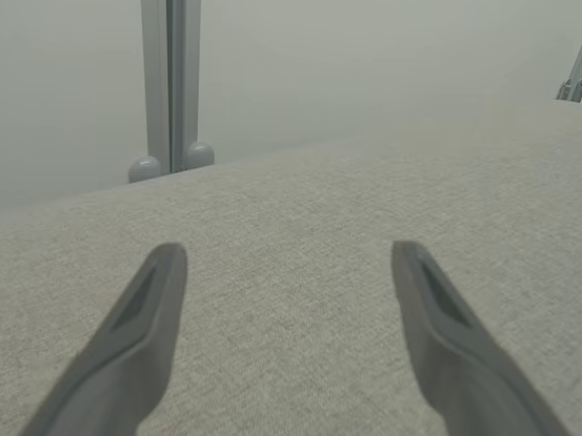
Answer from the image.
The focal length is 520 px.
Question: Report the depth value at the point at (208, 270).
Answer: About 21.6 cm.

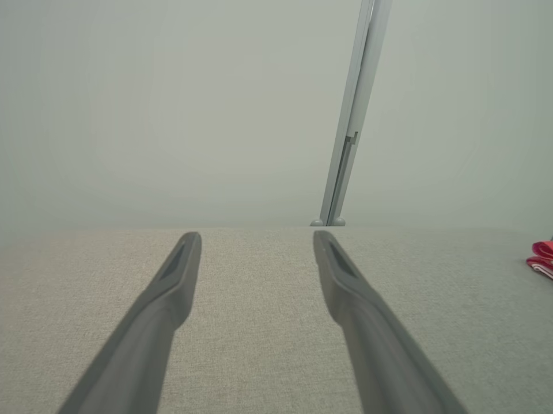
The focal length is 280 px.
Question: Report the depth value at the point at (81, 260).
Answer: About 37.3 cm.

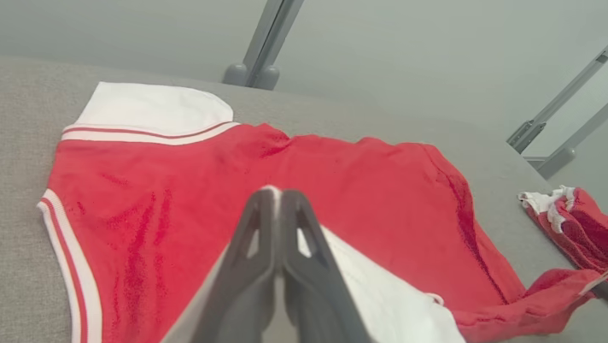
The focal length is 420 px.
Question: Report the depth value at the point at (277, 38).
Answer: About 79.5 cm.

